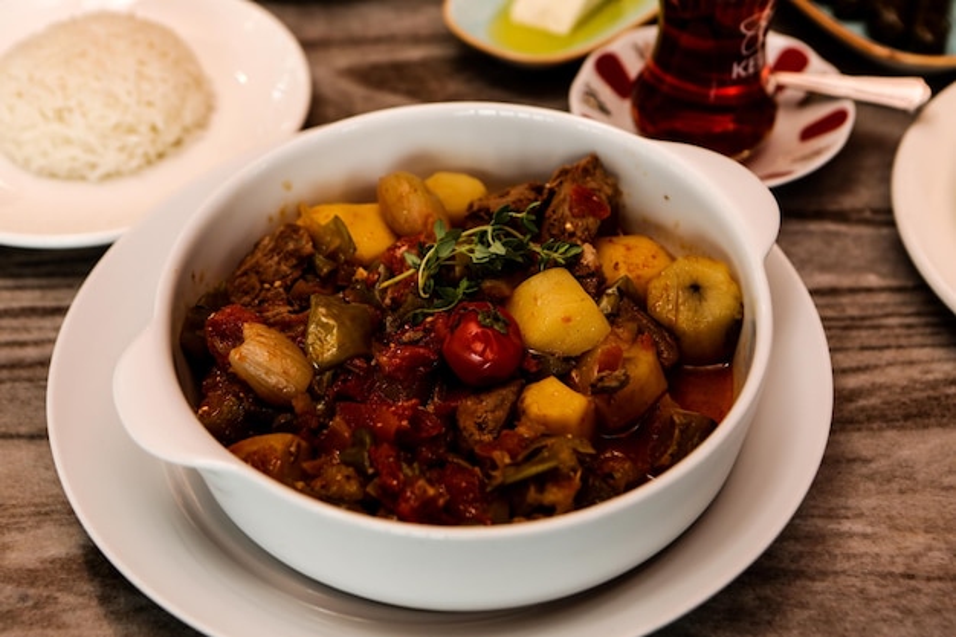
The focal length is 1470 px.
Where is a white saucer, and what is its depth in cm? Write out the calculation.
Position in the image: (286, 601)
Endpoints: (54, 460), (799, 503)
Size in the image = sqrt((799 - 54)**2 + (503 - 460)**2) = 746 px
True size ~ 21.6 cm
Distance from the camera = focal length * true size / size in the image = 1470 * 21.6 / 746 = 42.6 cm
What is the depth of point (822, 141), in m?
0.59
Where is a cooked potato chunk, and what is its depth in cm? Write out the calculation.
Position in the image: (558, 313)
Endpoints: (516, 287), (599, 341)
Size in the image = sqrt((599 - 516)**2 + (341 - 287)**2) = 99 px
True size ~ 3.0 cm
Distance from the camera = focal length * true size / size in the image = 1470 * 3.0 / 99 = 44.5 cm
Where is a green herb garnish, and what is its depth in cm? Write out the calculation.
Position in the image: (480, 257)
Endpoints: (379, 287), (581, 246)
Size in the image = sqrt((581 - 379)**2 + (287 - 246)**2) = 206 px
True size ~ 6.5 cm
Distance from the camera = focal length * true size / size in the image = 1470 * 6.5 / 206 = 46.4 cm
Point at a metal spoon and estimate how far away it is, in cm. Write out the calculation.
Position in the image: (859, 87)
Endpoints: (770, 78), (930, 95)
Size in the image = sqrt((930 - 770)**2 + (95 - 78)**2) = 161 px
True size ~ 6.4 cm
Distance from the camera = focal length * true size / size in the image = 1470 * 6.4 / 161 = 58.4 cm
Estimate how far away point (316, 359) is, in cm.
44.4
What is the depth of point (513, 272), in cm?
47.5
